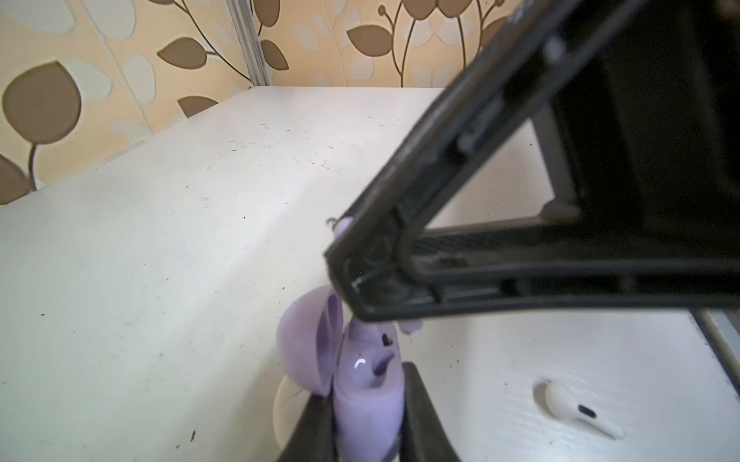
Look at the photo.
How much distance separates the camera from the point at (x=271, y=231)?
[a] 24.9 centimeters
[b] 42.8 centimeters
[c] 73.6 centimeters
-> [a] 24.9 centimeters
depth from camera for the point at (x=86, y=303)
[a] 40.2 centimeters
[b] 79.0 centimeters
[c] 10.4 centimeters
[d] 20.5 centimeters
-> [d] 20.5 centimeters
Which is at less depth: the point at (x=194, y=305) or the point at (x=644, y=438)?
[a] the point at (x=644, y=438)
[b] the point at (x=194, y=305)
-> [a] the point at (x=644, y=438)
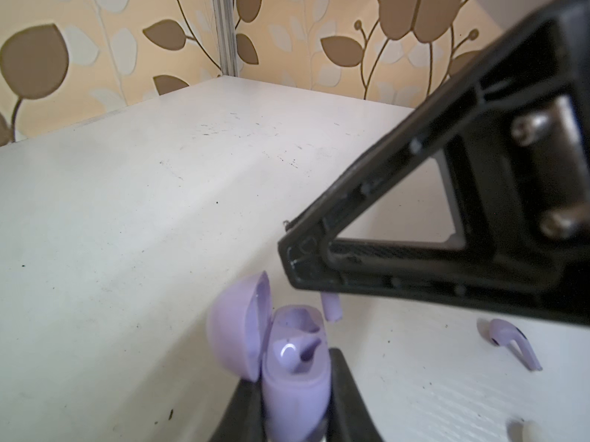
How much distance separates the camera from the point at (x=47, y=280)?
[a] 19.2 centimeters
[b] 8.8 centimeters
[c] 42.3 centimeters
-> [a] 19.2 centimeters
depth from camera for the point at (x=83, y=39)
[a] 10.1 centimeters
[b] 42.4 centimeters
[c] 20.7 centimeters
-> [b] 42.4 centimeters
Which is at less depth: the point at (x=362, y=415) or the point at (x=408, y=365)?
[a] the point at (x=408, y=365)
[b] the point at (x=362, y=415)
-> [b] the point at (x=362, y=415)
